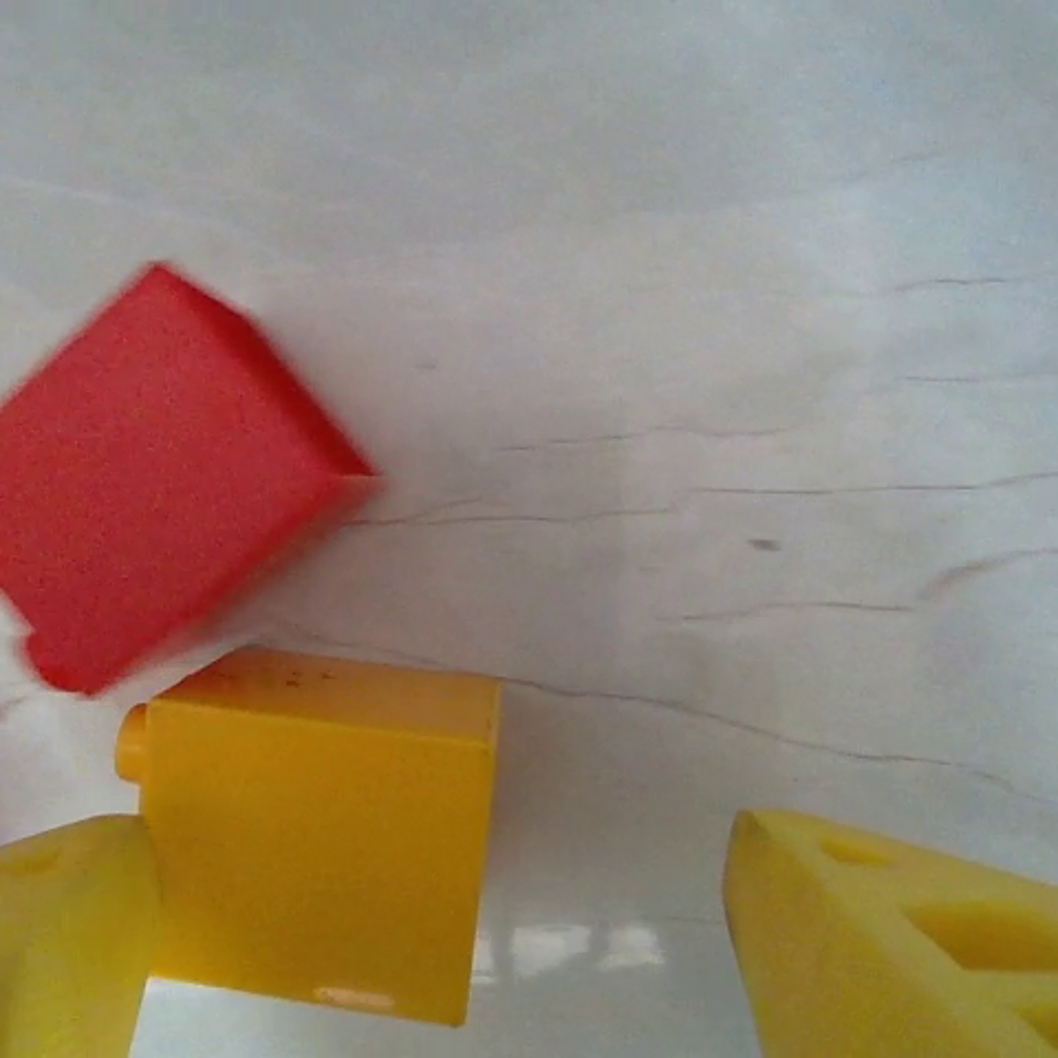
To pick up the yellow brick, how wide is it across, in millimetres? About 36 millimetres.
Depth reading at the yellow brick, in millimetres? 90 millimetres or so.
